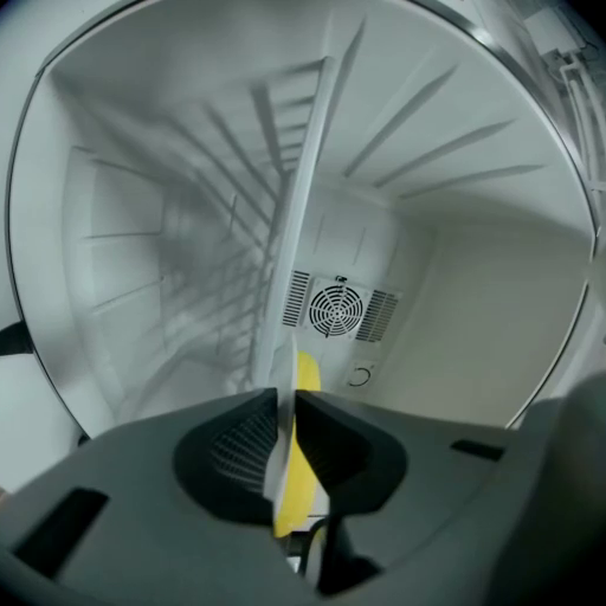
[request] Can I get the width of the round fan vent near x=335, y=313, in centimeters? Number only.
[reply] 8.0
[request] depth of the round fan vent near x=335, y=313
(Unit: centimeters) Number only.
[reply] 25.7
